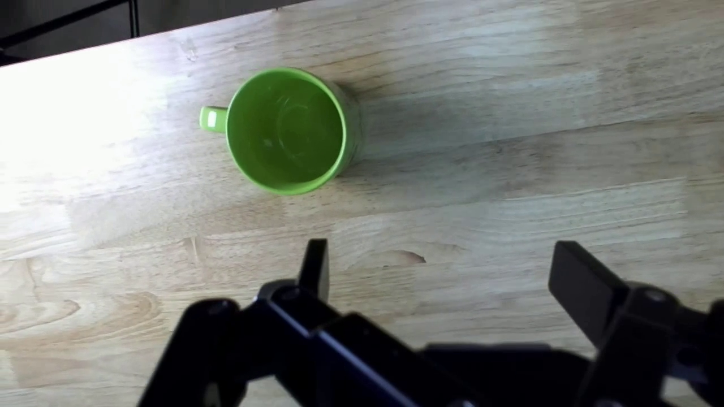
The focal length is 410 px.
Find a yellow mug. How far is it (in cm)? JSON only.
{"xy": [285, 133], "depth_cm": 37.0}
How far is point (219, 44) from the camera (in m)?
0.37
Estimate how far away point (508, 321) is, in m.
0.39
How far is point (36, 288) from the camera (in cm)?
44.9
